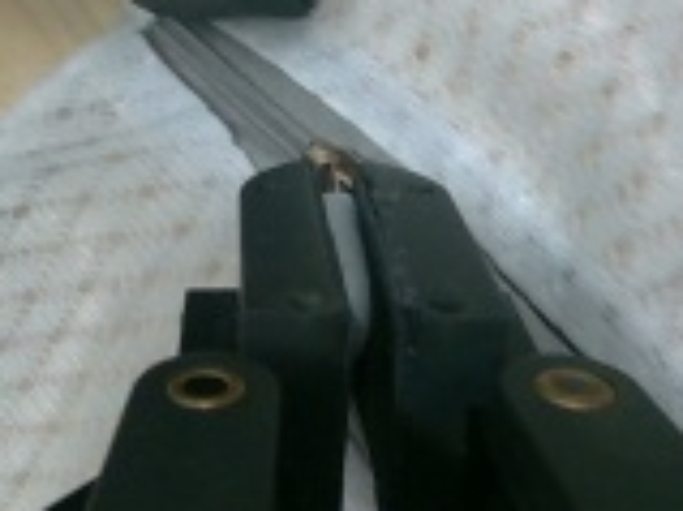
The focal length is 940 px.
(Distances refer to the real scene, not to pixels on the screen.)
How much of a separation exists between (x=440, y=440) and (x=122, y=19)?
0.288 ft

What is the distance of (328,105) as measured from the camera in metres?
0.12

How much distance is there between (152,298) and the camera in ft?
0.39

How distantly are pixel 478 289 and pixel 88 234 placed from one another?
0.220 feet

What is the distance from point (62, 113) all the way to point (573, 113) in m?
0.07

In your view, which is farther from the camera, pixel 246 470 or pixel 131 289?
pixel 131 289

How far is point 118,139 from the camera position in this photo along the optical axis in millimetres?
126

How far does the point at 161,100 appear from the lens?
12.6 cm

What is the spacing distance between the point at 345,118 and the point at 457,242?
0.145 feet

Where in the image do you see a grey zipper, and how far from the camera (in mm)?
(242, 109), 123 mm

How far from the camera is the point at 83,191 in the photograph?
0.12m

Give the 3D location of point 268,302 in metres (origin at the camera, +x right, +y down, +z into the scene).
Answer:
(-0.006, 0.003, 0.071)

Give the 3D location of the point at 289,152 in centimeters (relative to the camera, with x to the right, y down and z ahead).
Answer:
(-0.7, -1.3, 12.0)

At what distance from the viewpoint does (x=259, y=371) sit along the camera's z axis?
0.07 m

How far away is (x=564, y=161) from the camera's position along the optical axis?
0.11 meters

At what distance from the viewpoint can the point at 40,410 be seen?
119mm

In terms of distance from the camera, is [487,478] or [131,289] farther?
[131,289]
